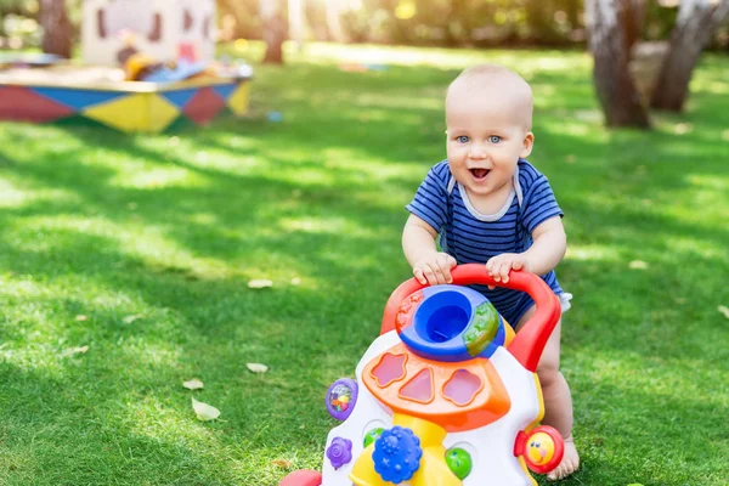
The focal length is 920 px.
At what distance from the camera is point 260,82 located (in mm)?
12133

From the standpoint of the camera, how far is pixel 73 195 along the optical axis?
18.1 feet

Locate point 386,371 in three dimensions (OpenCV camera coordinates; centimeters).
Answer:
(5, 30, 218)

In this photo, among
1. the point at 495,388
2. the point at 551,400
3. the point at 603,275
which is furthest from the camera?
the point at 603,275

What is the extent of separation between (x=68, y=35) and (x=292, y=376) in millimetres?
10230

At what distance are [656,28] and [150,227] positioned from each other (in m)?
17.2

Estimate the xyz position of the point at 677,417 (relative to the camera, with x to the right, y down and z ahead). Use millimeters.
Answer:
(1031, 575, 3025)

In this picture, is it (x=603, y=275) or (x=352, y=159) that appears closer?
(x=603, y=275)

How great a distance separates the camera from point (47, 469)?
2484 millimetres

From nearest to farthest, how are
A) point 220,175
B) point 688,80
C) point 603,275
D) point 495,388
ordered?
point 495,388 < point 603,275 < point 220,175 < point 688,80

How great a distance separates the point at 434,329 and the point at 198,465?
33.1 inches

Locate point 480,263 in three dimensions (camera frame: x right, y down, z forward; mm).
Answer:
(330, 57, 2611)

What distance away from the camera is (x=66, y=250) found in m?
4.41

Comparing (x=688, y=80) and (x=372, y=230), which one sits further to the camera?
(x=688, y=80)

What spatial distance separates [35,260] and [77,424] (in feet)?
5.49

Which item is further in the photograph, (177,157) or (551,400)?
(177,157)

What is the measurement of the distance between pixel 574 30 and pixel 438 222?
65.6ft

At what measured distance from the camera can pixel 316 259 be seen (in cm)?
455

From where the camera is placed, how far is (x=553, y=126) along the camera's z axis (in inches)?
346

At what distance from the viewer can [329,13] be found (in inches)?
904

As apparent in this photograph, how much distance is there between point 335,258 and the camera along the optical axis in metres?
4.58

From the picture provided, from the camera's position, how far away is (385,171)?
22.0 ft

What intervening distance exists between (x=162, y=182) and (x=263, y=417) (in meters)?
3.39
